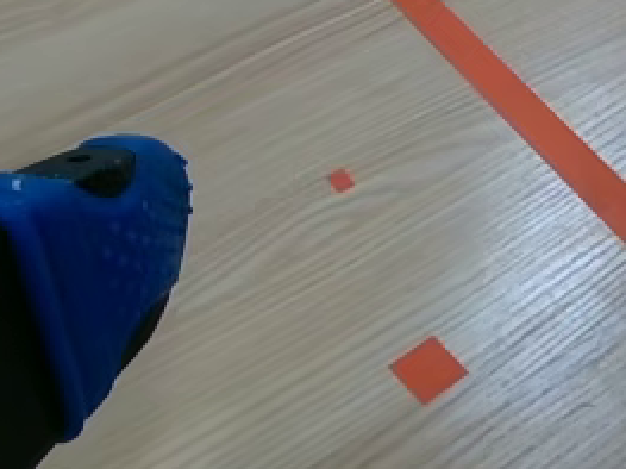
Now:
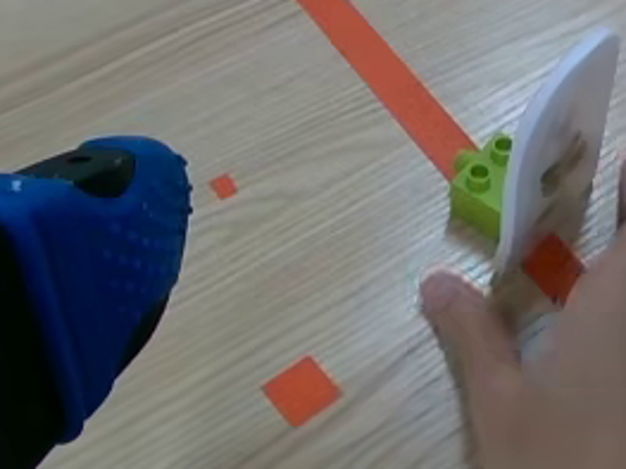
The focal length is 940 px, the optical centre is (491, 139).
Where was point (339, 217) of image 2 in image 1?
[453, 207]
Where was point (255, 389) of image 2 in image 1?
[384, 367]
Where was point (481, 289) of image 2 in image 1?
[595, 272]
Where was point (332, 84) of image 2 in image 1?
[437, 84]
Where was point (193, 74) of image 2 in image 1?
[304, 78]
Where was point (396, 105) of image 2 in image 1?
[500, 103]
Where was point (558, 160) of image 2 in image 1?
moved
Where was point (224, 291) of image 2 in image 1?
[348, 277]
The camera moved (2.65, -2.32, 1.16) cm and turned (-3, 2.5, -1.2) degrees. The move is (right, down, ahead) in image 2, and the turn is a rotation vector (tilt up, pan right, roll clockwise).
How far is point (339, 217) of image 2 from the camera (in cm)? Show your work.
Match in image 1: (453, 207)
Lens distortion: small
Without the rotation = (453, 207) rotated by (3, -2.5, 1.2) degrees = (411, 157)
Parallax in x = 411 - 339 = 72 px
Pixels from centre = 411 - 491 = -80 px
Depth = (focal length * move right - pixels from centre * move ahead) / parallax = (940 * 2.65 - (-80) * 1.16) / 72 = (2491 - (-92.8)) / 72 = 2583.8 / 72 = 35.9 cm
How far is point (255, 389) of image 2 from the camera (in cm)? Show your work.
Match in image 1: (384, 367)
Lens distortion: small
Without the rotation = (384, 367) rotated by (3, -2.5, 1.2) degrees = (339, 314)
Parallax in x = 339 - 255 = 84 px
Pixels from centre = 339 - 491 = -152 px
Depth = (focal length * move right - pixels from centre * move ahead) / parallax = (940 * 2.65 - (-152) * 1.16) / 84 = (2491 - (-176.32)) / 84 = 2667.32 / 84 = 31.8 cm
